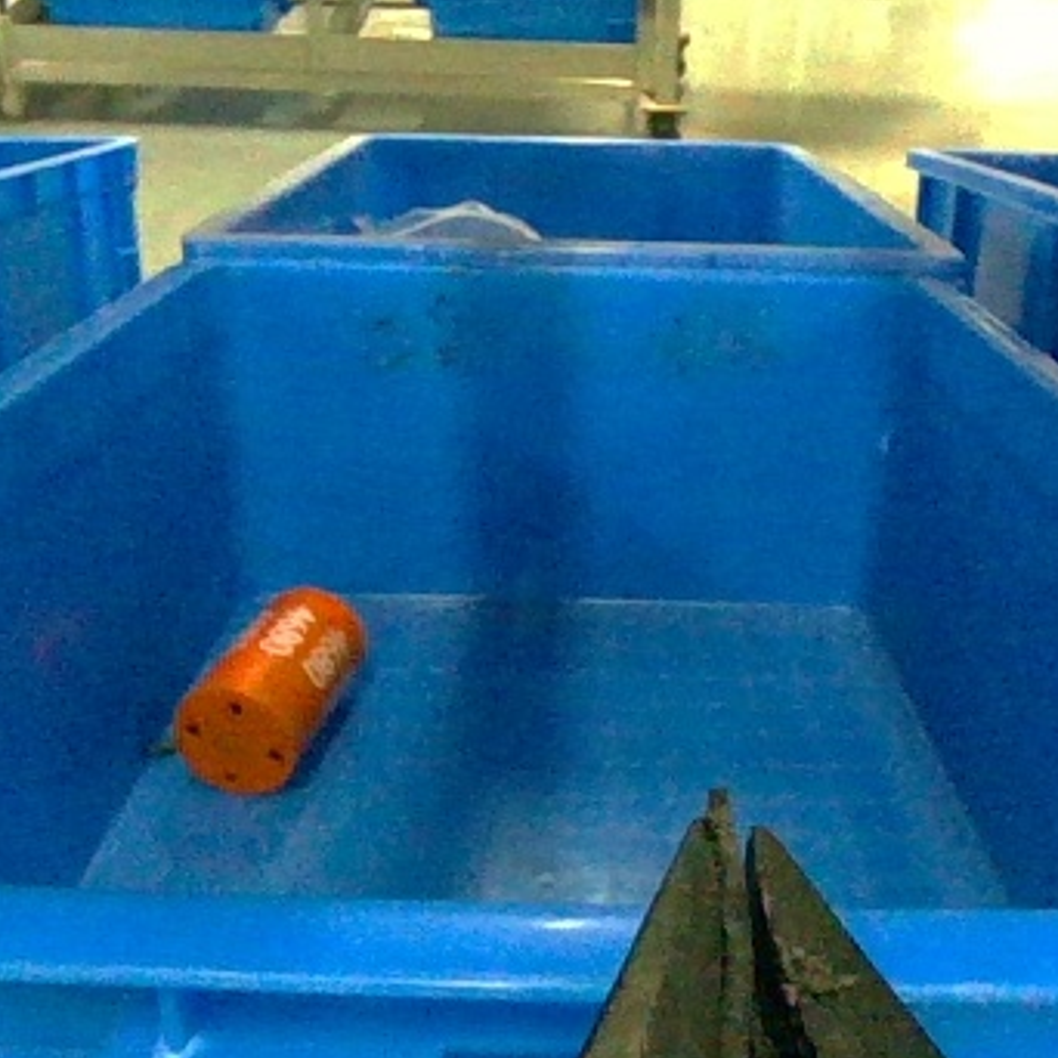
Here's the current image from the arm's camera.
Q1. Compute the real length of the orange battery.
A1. 0.084 meters.

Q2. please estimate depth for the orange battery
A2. 0.426 meters.

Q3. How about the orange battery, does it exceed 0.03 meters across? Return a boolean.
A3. True

